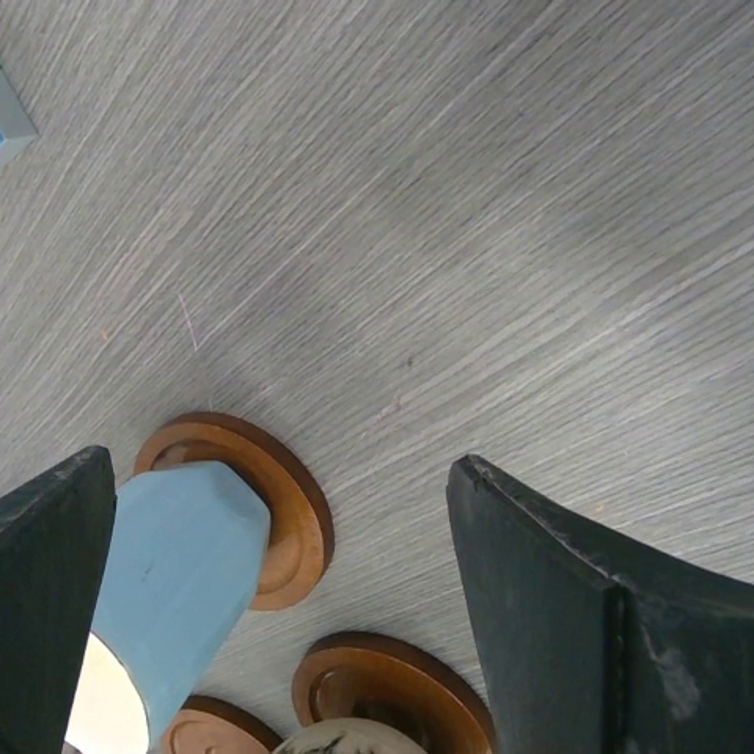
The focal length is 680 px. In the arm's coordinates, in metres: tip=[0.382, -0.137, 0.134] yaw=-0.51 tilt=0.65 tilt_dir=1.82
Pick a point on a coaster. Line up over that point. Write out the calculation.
Coaster: pixel (288, 503)
Spot straight below the gripper: (440, 314)
Gap right in the image: about -0.061 m
Gap up in the image: about -0.098 m
Image right, in the arm's axes = (cos(yaw), sin(yaw)) = (cos(-0.51), sin(-0.51)) = (0.873, -0.488)
Image up, in the arm's axes = (-sin(yaw), cos(yaw)) = (0.488, 0.873)
Move = gap right * image right + gap up * image up = -0.061 * (0.873, -0.488) + (-0.098) * (0.488, 0.873) = (-0.101, -0.056) m
New position = tip + move = (0.382, -0.137) + (-0.101, -0.056) = (0.281, -0.193) m
Length of the move = sqrt((-0.101)^2 + (-0.056)^2) = 0.115 m
Lined up to begin with (within 0.02 m)? 0.115 >= 0.02, so no
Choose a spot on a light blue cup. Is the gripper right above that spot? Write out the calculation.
Light blue cup: pixel (178, 581)
Spot straight below the gripper: (440, 314)
Gap right in the image: about -0.069 m
Gap up in the image: about -0.092 m
Image right, in the arm's axes = (cos(yaw), sin(yaw)) = (cos(-0.51), sin(-0.51)) = (0.873, -0.488)
Image up, in the arm's axes = (-sin(yaw), cos(yaw)) = (0.488, 0.873)
Move = gap right * image right + gap up * image up = -0.069 * (0.873, -0.488) + (-0.092) * (0.488, 0.873) = (-0.105, -0.047) m
New position = tip + move = (0.382, -0.137) + (-0.105, -0.047) = (0.277, -0.184) m
Length of the move = sqrt((-0.105)^2 + (-0.047)^2) = 0.115 m
Lined up (within 0.02 m)? 0.115 >= 0.02, so no
